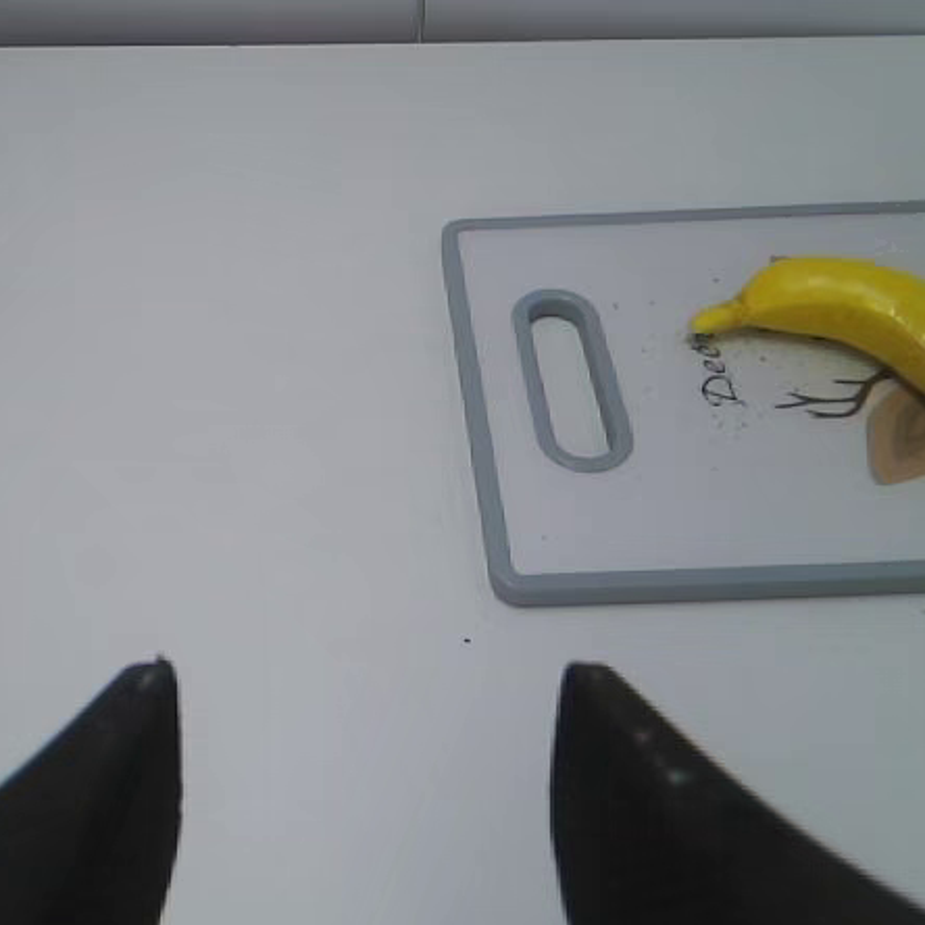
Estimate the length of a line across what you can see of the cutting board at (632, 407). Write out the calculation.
Physical size ≈ 19.3 cm
Edges: (468, 413), (918, 397)
Apparent size = sqrt((918 - 468)^2 + (413 - 397)^2) = 450 px
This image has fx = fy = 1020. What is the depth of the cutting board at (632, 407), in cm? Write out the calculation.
Distance from the camera = focal length * physical size / apparent size = 1020 * 19.3 / 450 = 43.7 cm
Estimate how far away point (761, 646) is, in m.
0.378
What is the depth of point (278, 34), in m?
0.668
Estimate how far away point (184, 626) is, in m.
0.385
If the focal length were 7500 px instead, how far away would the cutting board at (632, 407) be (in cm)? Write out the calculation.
Distance from the camera = focal length * physical size / apparent size = 7500 * 19.3 / 450 = 321.7 cm
